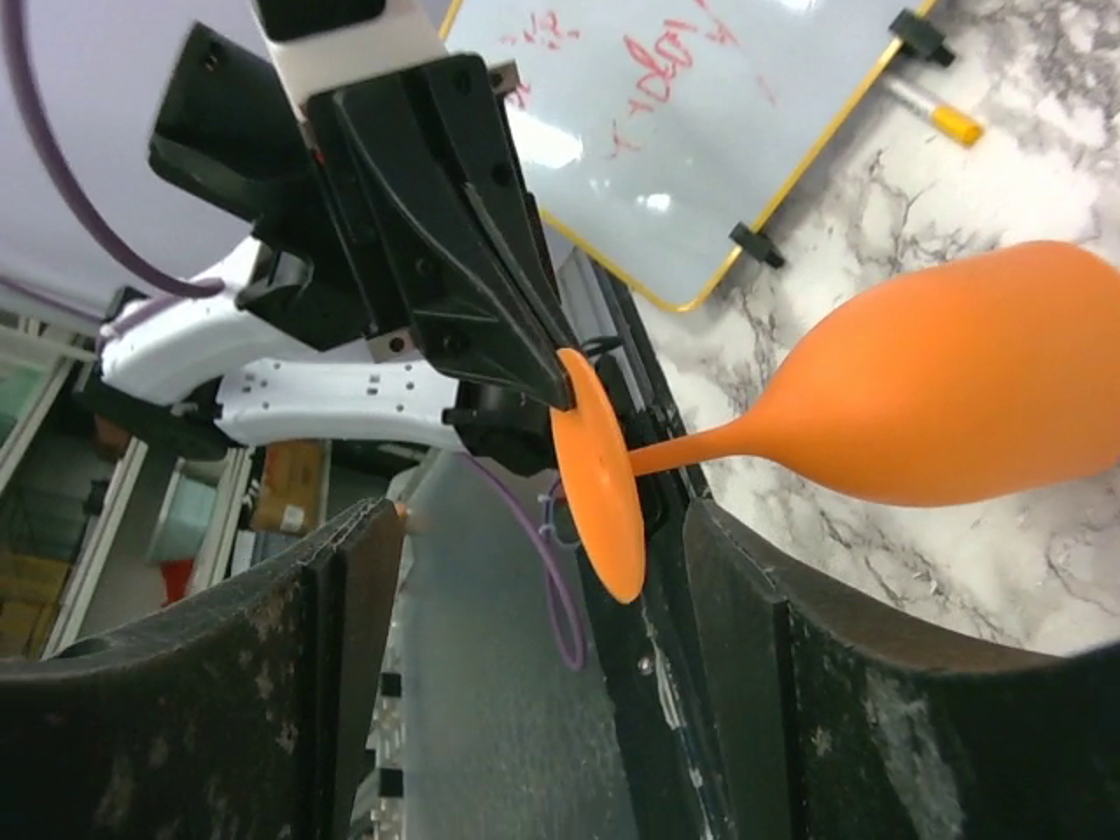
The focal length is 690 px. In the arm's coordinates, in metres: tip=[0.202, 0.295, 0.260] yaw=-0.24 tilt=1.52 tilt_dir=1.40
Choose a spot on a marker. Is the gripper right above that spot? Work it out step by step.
Marker: at (954, 123)
Going straight down, the gripper lands at: (1077, 680)
Offset right in the image ≈ 0.062 m, ignoring height (the point only appears left of the landing spot because of the viewpoint)
Offset up in the image ≈ 0.284 m
Image right, in the arm's axes = (cos(yaw), sin(yaw)) = (cos(-0.24), sin(-0.24)) = (0.971, -0.238)
Image up, in the arm's axes = (-sin(yaw), cos(yaw)) = (0.238, 0.971)
Move = offset right · image right + offset up · image up = 0.062 · (0.971, -0.238) + 0.284 · (0.238, 0.971) = (0.128, 0.261) m
Target = tip + move = (0.202, 0.295) + (0.128, 0.261) = (0.330, 0.556) m
Length of the move = √(0.128² + 0.261²) = 0.291 m
Lined up (within 0.02 m)? 0.291 ≥ 0.02, so no
